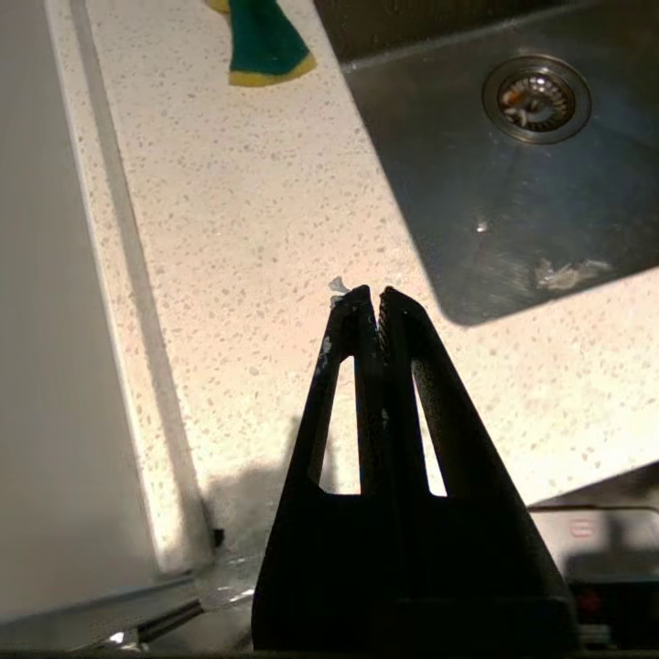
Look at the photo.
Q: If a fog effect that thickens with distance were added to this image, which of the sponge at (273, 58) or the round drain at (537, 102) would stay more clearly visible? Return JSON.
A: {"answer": "the sponge"}
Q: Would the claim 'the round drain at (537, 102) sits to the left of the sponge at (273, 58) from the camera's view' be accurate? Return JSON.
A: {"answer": "no"}
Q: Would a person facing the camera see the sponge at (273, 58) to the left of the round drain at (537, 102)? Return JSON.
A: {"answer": "no"}
